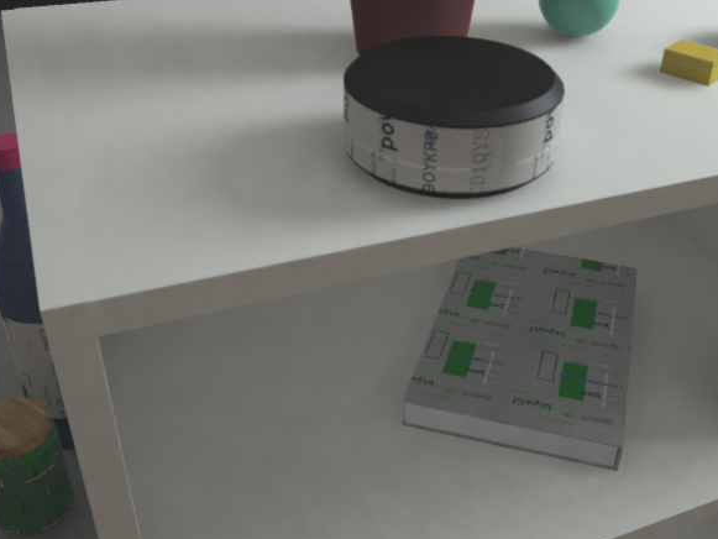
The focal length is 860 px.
**Question:** Of the surface at 328,292 and the book at pixel 530,356, which lies nearer to the camera? Reply in plain English.
**Answer:** Closer: the book at pixel 530,356

**Question:** Along the camera's depth axis, how much farther is the surface at 391,42 than the surface at 439,151? Round it. Reply in plain English.
**Answer:** The surface at 391,42 is 5 centimetres farther back.

**Question:** In this image, which is closer: the surface at 346,210 or the surface at 16,427? Reply in plain English.
**Answer:** The surface at 346,210 is the nearer one.

